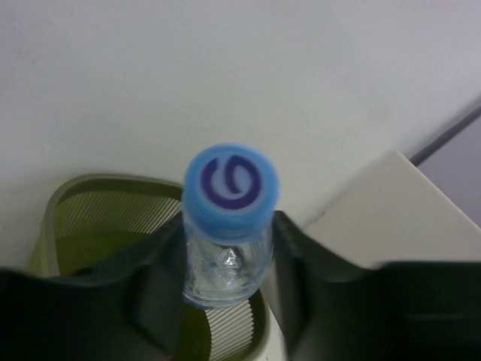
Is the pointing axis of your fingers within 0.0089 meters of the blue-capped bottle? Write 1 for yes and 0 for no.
0
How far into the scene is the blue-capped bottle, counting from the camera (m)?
approx. 0.136 meters
